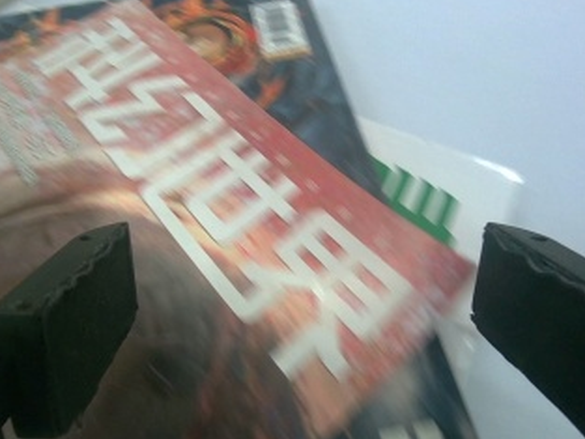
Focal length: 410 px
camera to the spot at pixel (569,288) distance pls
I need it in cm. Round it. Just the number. 7
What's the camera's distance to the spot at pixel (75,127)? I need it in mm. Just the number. 145
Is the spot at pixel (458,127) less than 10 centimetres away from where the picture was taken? No.
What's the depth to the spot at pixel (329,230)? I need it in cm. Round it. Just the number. 12
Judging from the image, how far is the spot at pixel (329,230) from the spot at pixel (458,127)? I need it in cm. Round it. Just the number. 10
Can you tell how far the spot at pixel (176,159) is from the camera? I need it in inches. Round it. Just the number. 5
